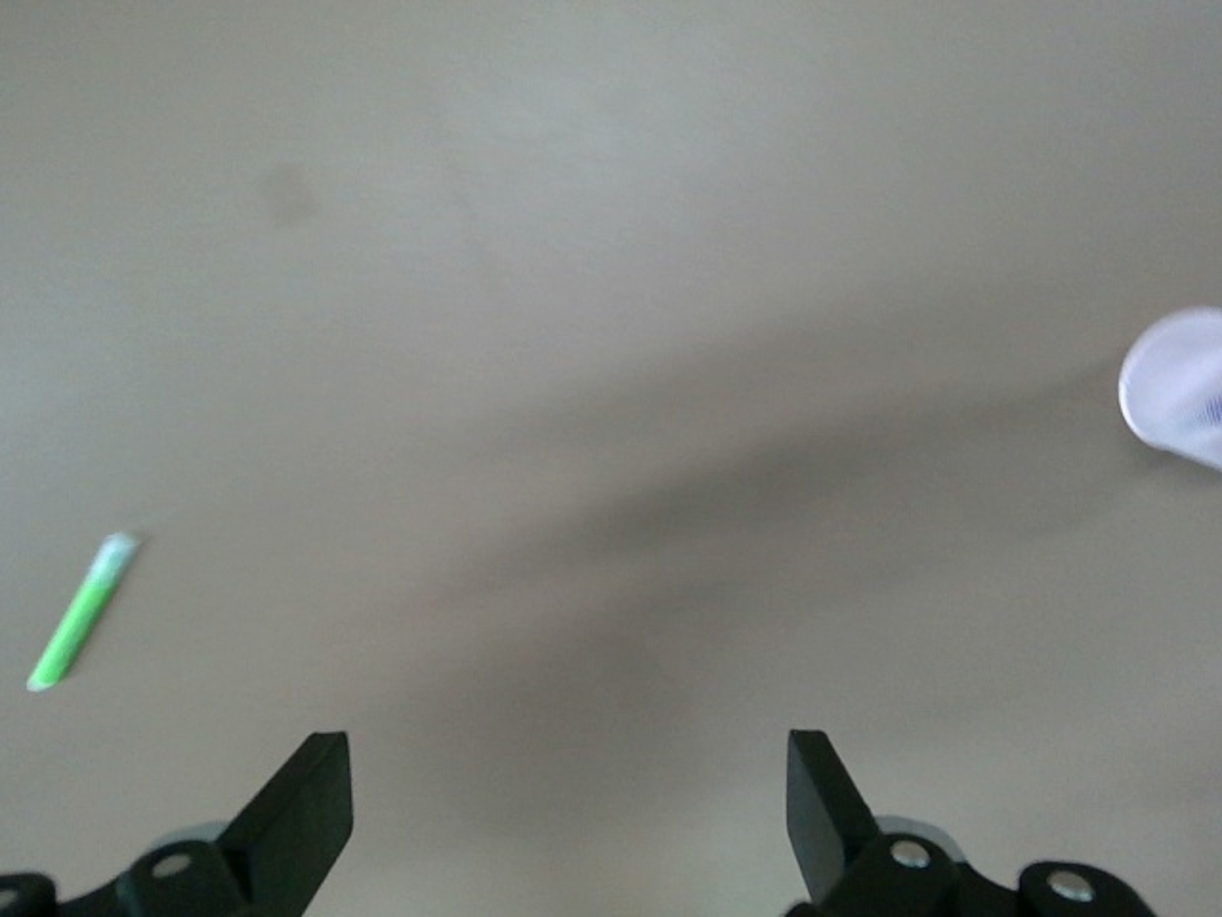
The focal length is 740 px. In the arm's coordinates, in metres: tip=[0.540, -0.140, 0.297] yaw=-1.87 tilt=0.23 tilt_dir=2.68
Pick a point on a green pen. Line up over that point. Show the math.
Green pen: pixel (117, 553)
Where the gripper would land: (617, 415)
Gap right in the image ≈ -0.329 m
Gap up in the image ≈ -0.086 m
Image right, in the arm's axes = (cos(yaw), sin(yaw)) = (cos(-1.87), sin(-1.87)) = (-0.295, -0.956)
Image up, in the arm's axes = (-sin(yaw), cos(yaw)) = (0.956, -0.295)
Move = gap right * image right + gap up * image up = -0.329 * (-0.295, -0.956) + (-0.086) * (0.956, -0.295) = (0.015, 0.340) m
New position = tip + move = (0.540, -0.140) + (0.015, 0.340) = (0.555, 0.200) m
Distance to move = sqrt(0.015^2 + 0.340^2) = 0.340 m
Lined up already (within 0.02 m)? 0.340 >= 0.02, so no
